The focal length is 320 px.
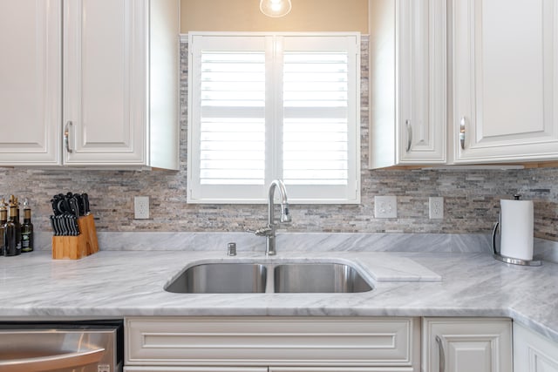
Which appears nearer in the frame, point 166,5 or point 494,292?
point 494,292

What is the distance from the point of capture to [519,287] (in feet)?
3.72

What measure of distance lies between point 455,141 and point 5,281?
1.88m

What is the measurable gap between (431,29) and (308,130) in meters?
0.72

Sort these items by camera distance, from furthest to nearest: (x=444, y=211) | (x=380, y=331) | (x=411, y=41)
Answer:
(x=444, y=211)
(x=411, y=41)
(x=380, y=331)

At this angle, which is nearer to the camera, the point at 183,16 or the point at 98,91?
the point at 98,91

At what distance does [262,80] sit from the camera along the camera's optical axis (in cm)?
172

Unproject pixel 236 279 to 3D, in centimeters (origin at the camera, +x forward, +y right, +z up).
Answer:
(160, -21, -47)

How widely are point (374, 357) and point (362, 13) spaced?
1689mm

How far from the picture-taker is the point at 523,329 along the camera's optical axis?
94 cm

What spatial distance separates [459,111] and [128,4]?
1.50m

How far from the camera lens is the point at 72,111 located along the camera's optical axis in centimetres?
137

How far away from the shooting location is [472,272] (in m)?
1.33

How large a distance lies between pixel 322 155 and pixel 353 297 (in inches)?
34.0

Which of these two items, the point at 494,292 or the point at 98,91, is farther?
the point at 98,91

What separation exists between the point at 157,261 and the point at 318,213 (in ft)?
2.81

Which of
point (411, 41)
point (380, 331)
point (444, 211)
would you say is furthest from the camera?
point (444, 211)

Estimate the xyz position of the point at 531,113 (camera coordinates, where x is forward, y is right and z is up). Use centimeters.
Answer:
(110, 88, 25)

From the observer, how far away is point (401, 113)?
53.8 inches

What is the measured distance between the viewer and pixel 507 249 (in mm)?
1464

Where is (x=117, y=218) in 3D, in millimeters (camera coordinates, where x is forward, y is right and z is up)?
(1727, -884, -176)

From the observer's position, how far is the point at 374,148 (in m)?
1.66

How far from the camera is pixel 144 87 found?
138cm
